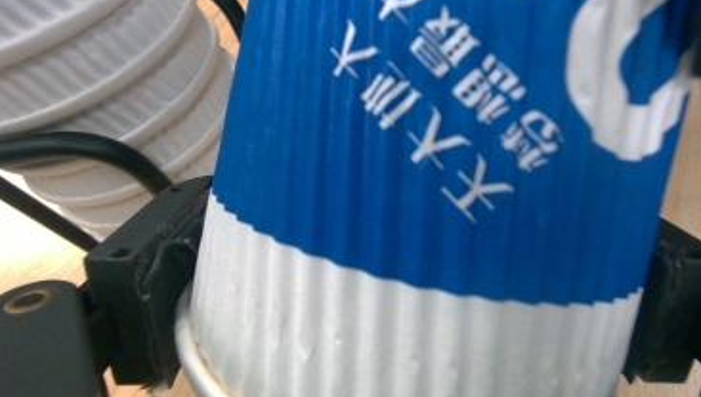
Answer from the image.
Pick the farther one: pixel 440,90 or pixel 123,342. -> pixel 123,342
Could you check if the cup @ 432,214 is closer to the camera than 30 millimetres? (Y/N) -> N
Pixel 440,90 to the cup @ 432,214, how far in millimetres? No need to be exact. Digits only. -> 15
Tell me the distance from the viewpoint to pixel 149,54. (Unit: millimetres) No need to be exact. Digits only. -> 106
